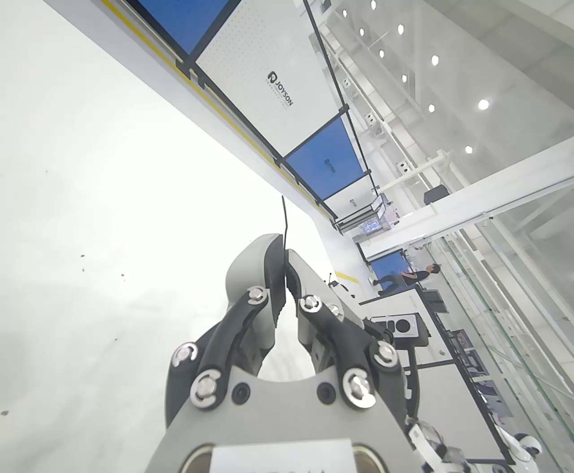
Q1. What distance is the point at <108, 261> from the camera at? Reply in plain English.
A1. The point at <108, 261> sits about 6.4 inches away.

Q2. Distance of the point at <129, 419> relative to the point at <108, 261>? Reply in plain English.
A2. Best guess: 4.6 inches.

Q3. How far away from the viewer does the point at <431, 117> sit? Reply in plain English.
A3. Around 181.7 inches.

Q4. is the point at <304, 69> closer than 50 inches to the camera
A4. no

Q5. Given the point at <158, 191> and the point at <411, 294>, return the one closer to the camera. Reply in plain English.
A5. The point at <158, 191> is closer.

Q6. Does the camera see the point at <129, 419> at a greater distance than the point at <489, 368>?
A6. no

